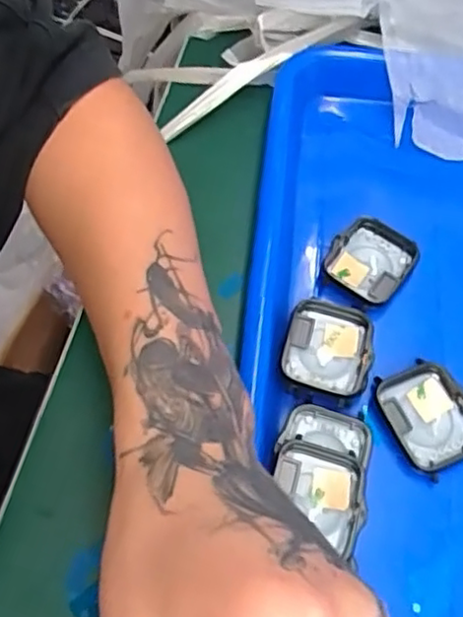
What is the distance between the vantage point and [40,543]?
0.934 ft

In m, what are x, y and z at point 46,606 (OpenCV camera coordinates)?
(-0.076, 0.121, 0.275)

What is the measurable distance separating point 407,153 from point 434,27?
3.34 inches

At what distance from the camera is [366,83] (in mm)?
380

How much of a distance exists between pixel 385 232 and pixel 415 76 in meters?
0.10

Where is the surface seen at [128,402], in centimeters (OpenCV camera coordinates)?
(-3.5, 3.1, 22.3)

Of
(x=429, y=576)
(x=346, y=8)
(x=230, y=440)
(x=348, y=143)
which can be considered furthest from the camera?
(x=348, y=143)

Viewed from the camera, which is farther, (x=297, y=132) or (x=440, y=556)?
(x=297, y=132)

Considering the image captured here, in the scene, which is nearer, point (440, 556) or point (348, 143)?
point (440, 556)

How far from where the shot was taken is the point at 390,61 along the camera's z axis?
0.37 meters

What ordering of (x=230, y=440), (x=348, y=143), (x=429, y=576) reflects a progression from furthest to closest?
(x=348, y=143)
(x=429, y=576)
(x=230, y=440)

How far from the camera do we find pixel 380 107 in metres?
0.39

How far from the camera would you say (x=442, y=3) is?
1.186 feet

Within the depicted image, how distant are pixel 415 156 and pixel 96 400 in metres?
0.27

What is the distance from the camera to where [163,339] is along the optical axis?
0.23 meters

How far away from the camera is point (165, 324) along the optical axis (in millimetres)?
237

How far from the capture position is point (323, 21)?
37.7 cm

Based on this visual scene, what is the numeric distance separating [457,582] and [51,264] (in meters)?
0.69

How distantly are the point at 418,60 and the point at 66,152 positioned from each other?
212 millimetres

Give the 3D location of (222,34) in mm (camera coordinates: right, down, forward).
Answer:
(-6, -177, 408)

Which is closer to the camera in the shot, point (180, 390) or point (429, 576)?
point (180, 390)

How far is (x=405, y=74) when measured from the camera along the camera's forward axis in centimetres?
37.0

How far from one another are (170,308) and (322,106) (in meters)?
0.23
